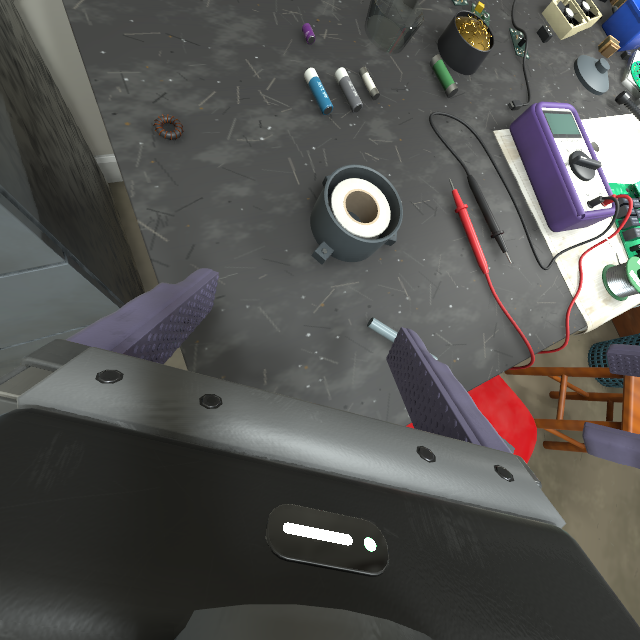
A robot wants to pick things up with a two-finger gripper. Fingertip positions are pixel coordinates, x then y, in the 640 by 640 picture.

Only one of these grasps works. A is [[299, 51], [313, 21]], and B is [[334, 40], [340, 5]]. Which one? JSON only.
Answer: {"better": "A", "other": "misses"}

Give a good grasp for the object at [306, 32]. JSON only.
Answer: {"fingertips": [[294, 35], [319, 35]]}

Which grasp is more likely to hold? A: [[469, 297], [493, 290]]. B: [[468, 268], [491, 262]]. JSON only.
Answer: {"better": "B", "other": "slips"}

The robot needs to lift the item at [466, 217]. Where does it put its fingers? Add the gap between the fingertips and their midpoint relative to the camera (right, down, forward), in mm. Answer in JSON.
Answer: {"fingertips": [[463, 261], [488, 252]], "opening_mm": 44, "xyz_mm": [189, -76, 372]}

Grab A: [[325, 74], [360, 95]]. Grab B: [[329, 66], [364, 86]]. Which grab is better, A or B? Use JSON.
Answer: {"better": "A", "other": "slips"}

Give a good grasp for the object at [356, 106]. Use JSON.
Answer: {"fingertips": [[335, 96], [357, 91]]}

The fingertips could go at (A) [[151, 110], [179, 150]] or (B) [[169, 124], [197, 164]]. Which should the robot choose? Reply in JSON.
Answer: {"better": "A", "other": "finger_hits_object"}

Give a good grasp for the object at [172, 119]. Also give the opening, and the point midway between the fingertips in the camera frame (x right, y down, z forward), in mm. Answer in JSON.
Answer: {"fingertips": [[137, 137], [197, 121]], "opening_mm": 58, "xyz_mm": [-141, -178, 288]}

